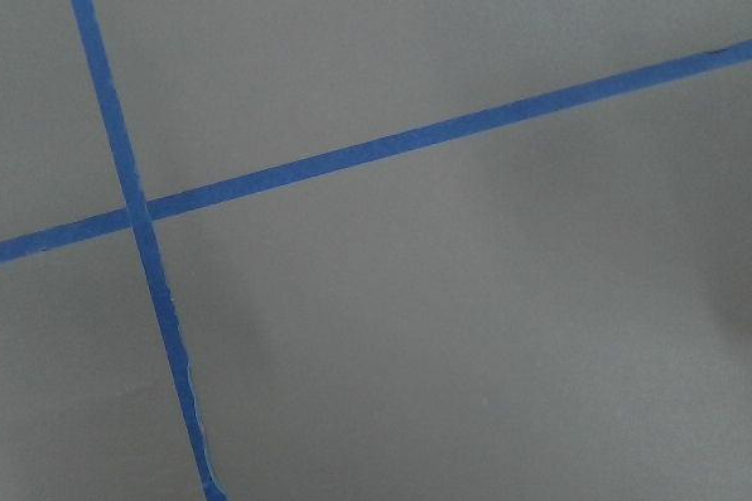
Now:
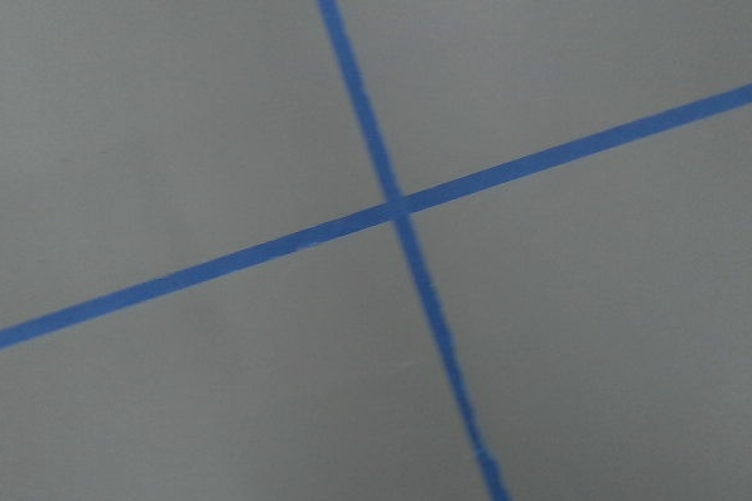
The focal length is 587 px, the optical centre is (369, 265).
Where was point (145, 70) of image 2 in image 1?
out of view
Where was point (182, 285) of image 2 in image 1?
out of view
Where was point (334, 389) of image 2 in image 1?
[54, 408]
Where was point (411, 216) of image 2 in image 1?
[152, 224]
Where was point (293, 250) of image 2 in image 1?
[18, 253]
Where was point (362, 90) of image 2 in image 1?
[108, 83]
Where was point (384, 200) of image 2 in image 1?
[123, 204]
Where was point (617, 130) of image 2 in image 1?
[379, 146]
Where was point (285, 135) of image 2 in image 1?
[20, 127]
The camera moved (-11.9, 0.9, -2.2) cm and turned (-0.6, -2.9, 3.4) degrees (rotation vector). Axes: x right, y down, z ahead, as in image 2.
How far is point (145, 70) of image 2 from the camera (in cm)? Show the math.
Match in image 1: out of view, so can't triangulate
Estimated depth ≈ 32.6 cm
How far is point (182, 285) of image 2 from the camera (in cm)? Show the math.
Match in image 1: out of view, so can't triangulate
Estimated depth ≈ 32.4 cm
